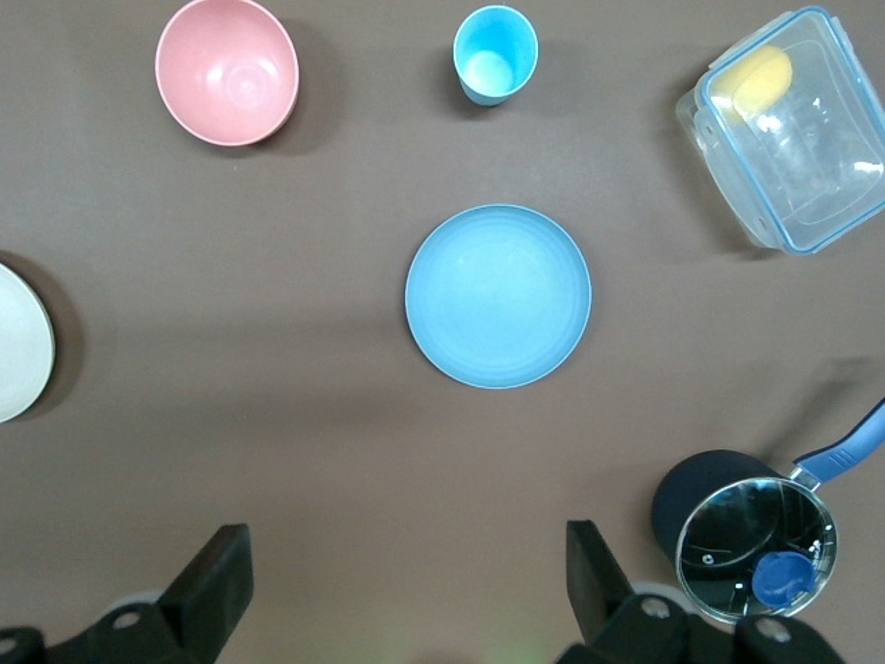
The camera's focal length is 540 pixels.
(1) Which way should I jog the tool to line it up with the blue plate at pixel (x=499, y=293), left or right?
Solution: right
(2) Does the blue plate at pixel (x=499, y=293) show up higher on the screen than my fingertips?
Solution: yes
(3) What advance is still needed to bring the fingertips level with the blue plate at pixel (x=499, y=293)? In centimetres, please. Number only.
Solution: 43.3
